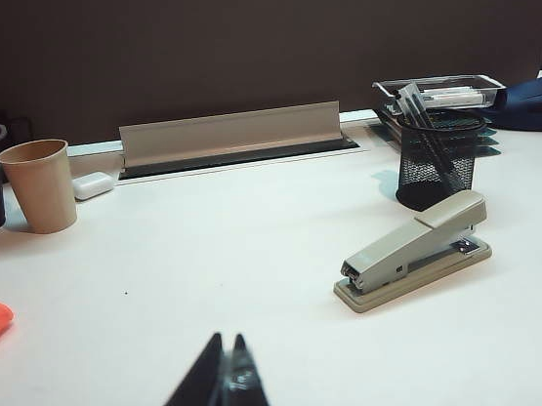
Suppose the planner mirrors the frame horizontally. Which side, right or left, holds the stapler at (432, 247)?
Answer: left
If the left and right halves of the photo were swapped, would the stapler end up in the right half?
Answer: no
